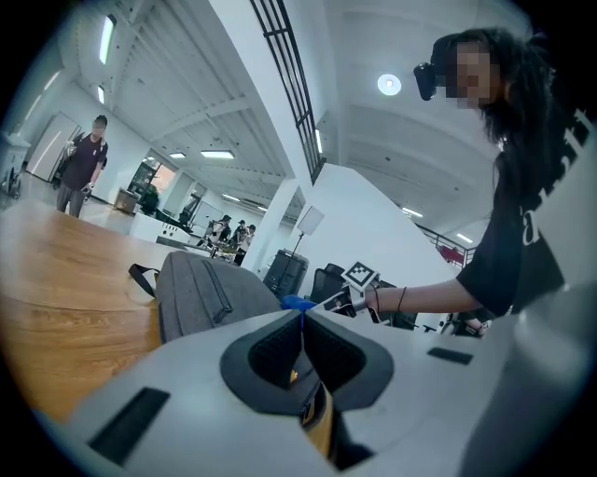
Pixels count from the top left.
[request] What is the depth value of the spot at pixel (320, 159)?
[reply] The spot at pixel (320, 159) sits about 390.9 cm away.
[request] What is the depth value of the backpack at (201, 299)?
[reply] The backpack at (201, 299) sits about 19.3 cm away.
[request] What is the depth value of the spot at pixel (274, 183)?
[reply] The spot at pixel (274, 183) sits about 340.0 cm away.
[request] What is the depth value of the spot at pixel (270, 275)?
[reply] The spot at pixel (270, 275) sits about 233.8 cm away.
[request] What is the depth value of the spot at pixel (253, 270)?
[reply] The spot at pixel (253, 270) sits about 234.7 cm away.
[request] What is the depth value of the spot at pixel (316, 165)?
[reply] The spot at pixel (316, 165) sits about 379.3 cm away.
